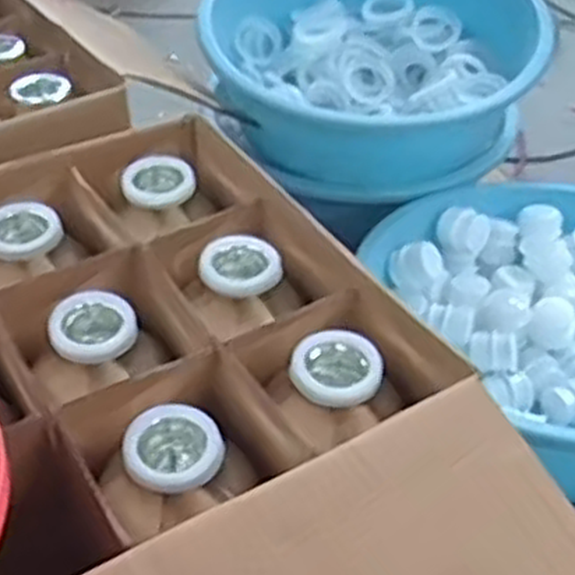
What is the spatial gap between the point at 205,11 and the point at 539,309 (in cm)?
47.1

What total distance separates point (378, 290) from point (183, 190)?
7.61 inches

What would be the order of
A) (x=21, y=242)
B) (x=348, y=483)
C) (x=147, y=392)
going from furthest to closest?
(x=21, y=242) > (x=147, y=392) > (x=348, y=483)

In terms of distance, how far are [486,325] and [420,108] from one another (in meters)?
0.251

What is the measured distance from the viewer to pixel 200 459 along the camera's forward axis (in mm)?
531

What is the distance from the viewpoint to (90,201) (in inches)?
27.71

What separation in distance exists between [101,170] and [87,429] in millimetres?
254

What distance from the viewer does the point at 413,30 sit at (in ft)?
3.424

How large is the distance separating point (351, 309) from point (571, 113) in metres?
1.325

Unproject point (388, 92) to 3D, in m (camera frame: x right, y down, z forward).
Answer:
(0.112, -0.217, 1.032)

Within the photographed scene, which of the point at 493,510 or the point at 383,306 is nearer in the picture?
the point at 493,510

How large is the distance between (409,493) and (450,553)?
0.128 ft

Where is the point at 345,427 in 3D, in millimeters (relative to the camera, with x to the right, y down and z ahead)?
(37, 91, 582)

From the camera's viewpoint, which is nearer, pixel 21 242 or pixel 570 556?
pixel 570 556

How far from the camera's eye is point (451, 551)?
1.630ft

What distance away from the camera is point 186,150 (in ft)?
2.513

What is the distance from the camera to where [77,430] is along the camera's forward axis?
570mm

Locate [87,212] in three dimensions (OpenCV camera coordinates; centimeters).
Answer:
(-16.0, -5.9, 71.5)

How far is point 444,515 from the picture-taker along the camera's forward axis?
50.8 centimetres

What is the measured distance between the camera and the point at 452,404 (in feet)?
1.806

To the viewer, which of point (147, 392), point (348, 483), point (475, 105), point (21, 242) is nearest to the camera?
point (348, 483)

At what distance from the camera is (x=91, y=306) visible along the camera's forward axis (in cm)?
61.2

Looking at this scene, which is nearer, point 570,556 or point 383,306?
point 570,556
